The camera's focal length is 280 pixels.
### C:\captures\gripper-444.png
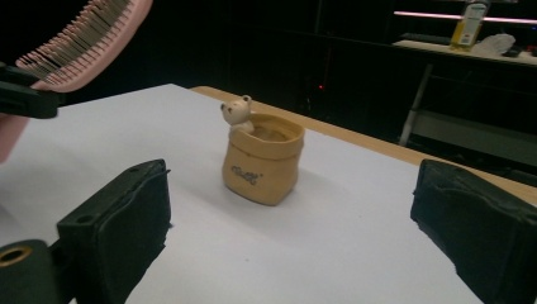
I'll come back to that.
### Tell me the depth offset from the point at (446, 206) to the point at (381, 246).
Behind the point at (446, 206), at a greater camera distance, sits the point at (381, 246), by 18 centimeters.

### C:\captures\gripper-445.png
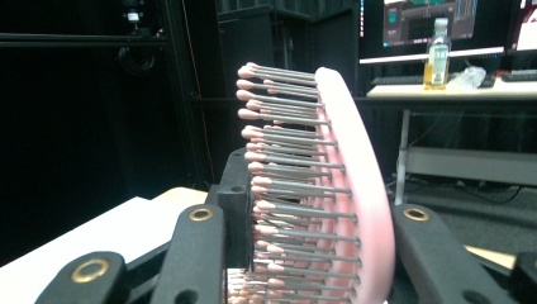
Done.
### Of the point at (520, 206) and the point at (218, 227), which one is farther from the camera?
Of the pair the point at (218, 227) and the point at (520, 206), the one farther out is the point at (520, 206).

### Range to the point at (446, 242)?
From where the picture was taken, the point at (446, 242) is about 6 centimeters away.

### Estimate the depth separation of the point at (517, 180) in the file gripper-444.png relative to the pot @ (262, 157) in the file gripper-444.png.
Subtracting the depth of the pot @ (262, 157) in the file gripper-444.png from that of the point at (517, 180) in the file gripper-444.png gives 141 centimeters.

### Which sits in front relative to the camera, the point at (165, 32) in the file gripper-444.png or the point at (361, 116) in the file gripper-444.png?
Between the point at (165, 32) in the file gripper-444.png and the point at (361, 116) in the file gripper-444.png, the lens is nearest to the point at (165, 32) in the file gripper-444.png.

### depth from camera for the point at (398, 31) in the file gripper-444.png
In camera coordinates, the point at (398, 31) in the file gripper-444.png has a depth of 142 centimeters.

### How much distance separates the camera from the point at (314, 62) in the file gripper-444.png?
The camera is separated from the point at (314, 62) in the file gripper-444.png by 195 centimeters.

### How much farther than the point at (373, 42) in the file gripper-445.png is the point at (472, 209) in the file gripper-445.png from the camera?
Depth-wise, the point at (472, 209) in the file gripper-445.png exceeds the point at (373, 42) in the file gripper-445.png by 21 centimeters.

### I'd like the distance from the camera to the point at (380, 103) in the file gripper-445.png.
Seen from the camera, the point at (380, 103) in the file gripper-445.png lies at a depth of 94 centimeters.

